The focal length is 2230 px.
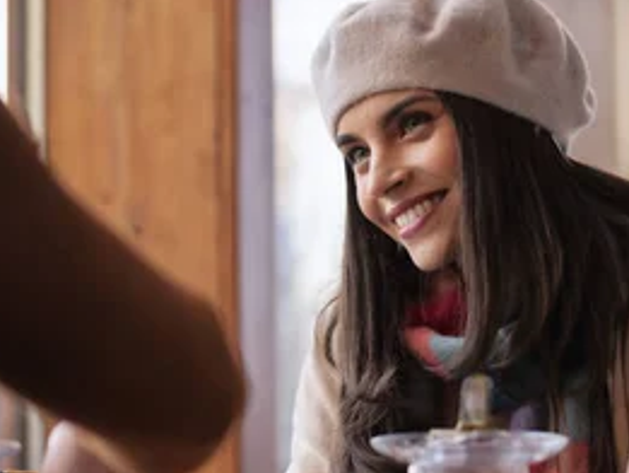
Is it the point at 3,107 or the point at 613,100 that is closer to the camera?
the point at 3,107

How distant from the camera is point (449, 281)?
260 cm

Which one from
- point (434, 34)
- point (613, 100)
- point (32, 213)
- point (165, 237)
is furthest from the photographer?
point (613, 100)

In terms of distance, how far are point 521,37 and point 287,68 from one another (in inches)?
127

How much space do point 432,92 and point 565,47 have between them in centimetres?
17

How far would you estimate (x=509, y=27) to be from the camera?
8.18 feet

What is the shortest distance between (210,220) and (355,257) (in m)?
1.06

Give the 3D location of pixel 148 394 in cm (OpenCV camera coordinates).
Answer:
(-11, 11, 150)

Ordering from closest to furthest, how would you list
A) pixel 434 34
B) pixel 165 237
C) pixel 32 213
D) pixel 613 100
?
pixel 32 213 < pixel 434 34 < pixel 165 237 < pixel 613 100

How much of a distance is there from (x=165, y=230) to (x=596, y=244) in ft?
4.36

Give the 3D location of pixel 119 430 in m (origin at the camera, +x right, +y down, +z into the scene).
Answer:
(-0.13, 0.13, 1.51)

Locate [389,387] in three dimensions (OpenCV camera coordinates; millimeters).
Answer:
(84, 170, 2508)

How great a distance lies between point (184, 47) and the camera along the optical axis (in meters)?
3.67

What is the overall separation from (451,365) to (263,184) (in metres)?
1.36

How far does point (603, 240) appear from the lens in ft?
8.02

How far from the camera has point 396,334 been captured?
2.58 meters

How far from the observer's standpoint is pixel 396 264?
262 cm

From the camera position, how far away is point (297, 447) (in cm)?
266

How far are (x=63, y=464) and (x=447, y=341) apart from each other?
883 millimetres

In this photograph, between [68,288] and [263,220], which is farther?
[263,220]

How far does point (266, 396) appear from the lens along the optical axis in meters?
3.84

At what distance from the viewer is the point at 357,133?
2543 mm

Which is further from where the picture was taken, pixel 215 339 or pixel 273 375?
pixel 273 375
